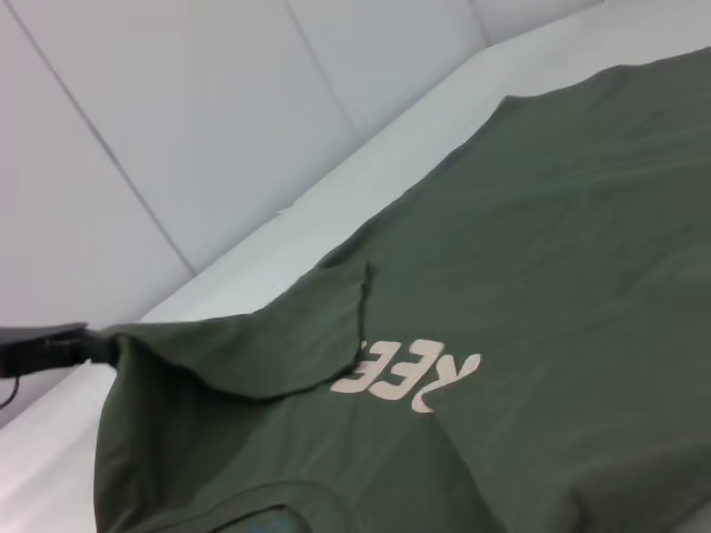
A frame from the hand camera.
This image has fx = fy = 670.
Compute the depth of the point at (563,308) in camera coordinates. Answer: approximately 42.1 cm
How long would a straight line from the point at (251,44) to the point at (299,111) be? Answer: approximately 12.1 cm
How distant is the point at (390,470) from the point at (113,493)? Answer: approximately 20.4 cm
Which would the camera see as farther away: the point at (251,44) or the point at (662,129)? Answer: the point at (251,44)
